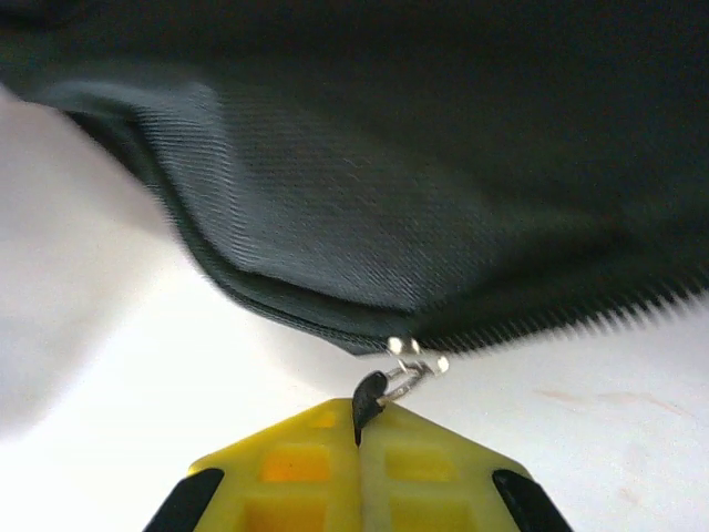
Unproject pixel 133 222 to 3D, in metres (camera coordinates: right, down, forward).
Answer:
(-0.107, -0.021, 0.211)

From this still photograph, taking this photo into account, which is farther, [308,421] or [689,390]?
[689,390]

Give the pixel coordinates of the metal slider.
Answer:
(415, 355)

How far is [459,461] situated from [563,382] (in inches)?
4.16

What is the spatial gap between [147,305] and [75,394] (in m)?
0.068

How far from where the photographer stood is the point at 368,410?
0.271 feet

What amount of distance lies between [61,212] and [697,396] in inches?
11.30

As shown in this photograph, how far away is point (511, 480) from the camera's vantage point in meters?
0.061

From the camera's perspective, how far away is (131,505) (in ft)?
0.711

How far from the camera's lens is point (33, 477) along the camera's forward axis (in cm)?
23.7

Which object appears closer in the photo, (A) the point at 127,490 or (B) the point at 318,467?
(B) the point at 318,467

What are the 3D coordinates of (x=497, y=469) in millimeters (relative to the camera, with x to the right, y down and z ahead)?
(21, 30, 63)

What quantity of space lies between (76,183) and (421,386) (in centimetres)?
19.8

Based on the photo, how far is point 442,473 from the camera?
0.071 meters

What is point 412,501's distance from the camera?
0.192ft

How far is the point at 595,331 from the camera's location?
15.0 centimetres

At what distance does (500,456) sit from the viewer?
0.068 m

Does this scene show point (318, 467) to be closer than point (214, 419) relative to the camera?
Yes
